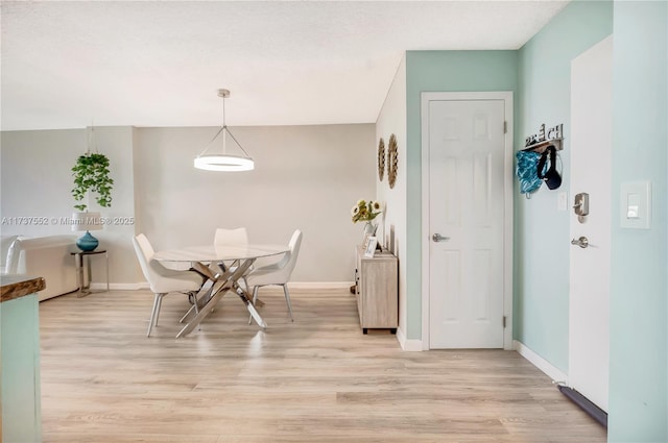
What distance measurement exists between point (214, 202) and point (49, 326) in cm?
242

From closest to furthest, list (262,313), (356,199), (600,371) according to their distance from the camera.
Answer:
(600,371)
(262,313)
(356,199)

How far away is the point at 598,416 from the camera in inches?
71.7

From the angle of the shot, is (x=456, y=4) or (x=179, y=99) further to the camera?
(x=179, y=99)

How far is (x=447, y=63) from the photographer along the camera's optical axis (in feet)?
8.96

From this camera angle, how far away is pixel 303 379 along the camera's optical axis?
2303 millimetres

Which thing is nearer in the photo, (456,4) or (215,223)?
(456,4)

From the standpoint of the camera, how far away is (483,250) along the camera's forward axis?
9.05ft

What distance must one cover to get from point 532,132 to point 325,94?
7.04 feet

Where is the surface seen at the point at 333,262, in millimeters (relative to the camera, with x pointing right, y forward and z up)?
(-8, 5094, -611)

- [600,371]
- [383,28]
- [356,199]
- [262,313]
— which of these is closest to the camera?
[600,371]

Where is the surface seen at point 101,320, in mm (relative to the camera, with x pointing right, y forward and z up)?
(-2493, 3645, -1064)

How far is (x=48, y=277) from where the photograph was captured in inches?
173

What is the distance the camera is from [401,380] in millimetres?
2279

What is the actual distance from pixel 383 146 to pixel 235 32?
2143mm

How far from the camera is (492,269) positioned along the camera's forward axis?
276cm

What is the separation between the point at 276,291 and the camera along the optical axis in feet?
16.0

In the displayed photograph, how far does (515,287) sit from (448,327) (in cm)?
63

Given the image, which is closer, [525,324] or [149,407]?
[149,407]

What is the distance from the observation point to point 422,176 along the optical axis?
8.98 ft

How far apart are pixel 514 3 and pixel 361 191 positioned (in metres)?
3.15

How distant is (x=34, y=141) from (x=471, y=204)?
6.39 m

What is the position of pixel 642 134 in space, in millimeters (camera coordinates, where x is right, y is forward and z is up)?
(738, 812, 207)
